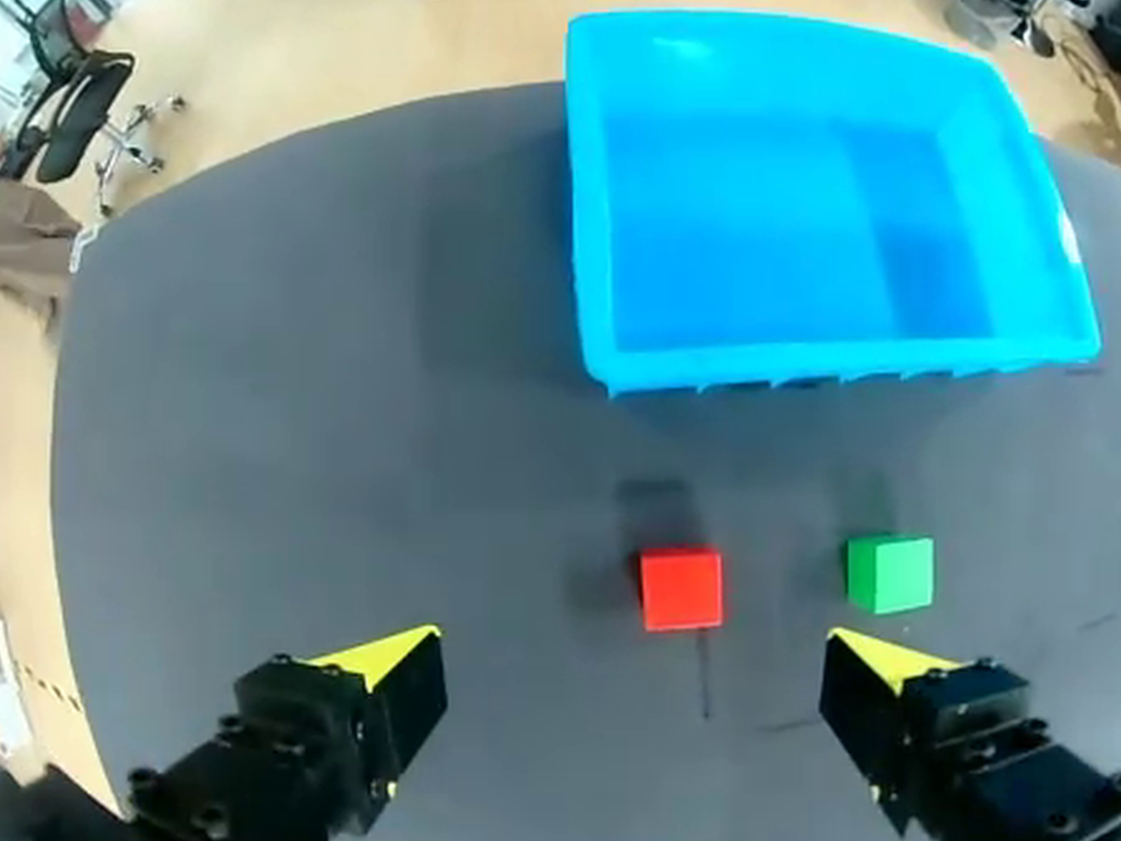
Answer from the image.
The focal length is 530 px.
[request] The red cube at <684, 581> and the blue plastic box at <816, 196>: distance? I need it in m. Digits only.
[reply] 0.197
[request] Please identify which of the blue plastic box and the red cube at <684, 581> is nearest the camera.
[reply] red cube
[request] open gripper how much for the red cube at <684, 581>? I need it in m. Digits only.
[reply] 0.031
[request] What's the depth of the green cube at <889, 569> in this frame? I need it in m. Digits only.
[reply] 0.195
